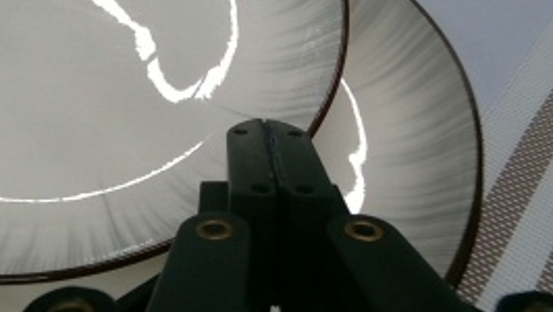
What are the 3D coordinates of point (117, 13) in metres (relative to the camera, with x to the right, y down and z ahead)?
(-0.065, -0.058, 0.176)

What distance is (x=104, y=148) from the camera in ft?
0.473

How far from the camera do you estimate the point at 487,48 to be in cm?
19.8

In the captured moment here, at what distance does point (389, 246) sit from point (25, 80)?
146 mm

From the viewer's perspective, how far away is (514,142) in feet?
0.565

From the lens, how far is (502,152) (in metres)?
0.169

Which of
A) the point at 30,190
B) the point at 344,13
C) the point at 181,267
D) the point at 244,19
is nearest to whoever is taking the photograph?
the point at 181,267

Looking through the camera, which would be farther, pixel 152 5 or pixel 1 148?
pixel 152 5

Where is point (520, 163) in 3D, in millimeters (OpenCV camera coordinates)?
(84, 2, 167)

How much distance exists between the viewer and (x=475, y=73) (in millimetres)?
189

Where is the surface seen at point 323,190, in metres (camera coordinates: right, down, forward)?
(0.007, 0.006, 0.077)

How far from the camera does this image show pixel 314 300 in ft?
0.257

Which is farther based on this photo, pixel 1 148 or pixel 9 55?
pixel 9 55

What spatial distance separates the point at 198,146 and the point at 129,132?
0.025 meters

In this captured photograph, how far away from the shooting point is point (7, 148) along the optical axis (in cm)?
13.8

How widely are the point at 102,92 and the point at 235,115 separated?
0.050 m

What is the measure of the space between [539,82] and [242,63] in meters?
0.118

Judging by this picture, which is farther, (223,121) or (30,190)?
(223,121)

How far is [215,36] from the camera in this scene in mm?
175

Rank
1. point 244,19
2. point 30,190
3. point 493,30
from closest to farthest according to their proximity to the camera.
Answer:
point 30,190
point 244,19
point 493,30

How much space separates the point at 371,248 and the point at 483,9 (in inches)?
7.23

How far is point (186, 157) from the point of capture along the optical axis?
0.144 meters

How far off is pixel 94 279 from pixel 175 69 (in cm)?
8.4
